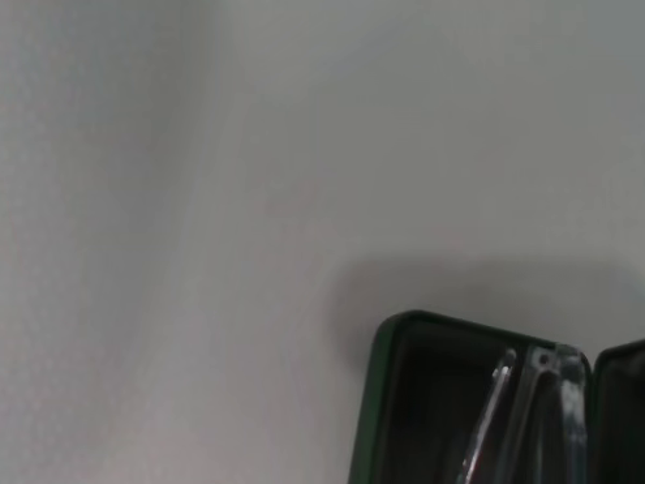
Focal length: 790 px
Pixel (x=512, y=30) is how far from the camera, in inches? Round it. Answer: approx. 11 inches
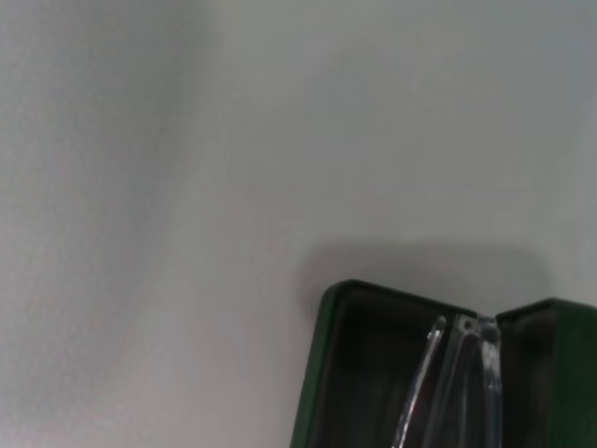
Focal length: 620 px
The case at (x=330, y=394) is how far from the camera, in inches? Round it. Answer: approx. 9 inches
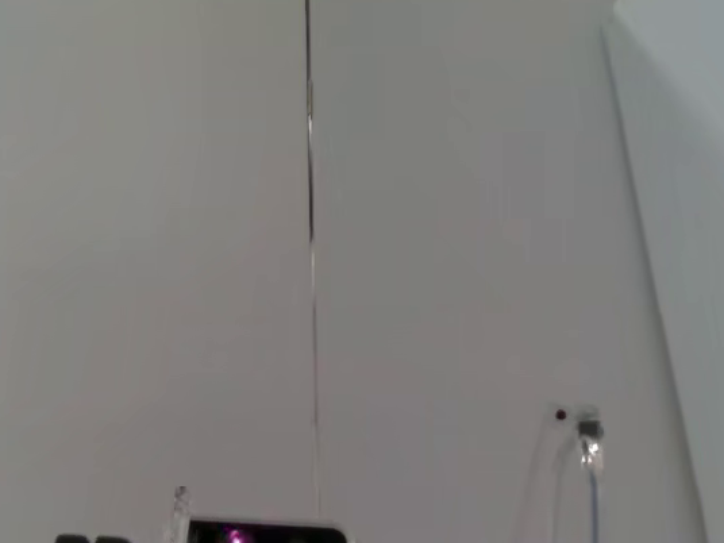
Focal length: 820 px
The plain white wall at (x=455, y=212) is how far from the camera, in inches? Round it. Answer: approx. 35 inches
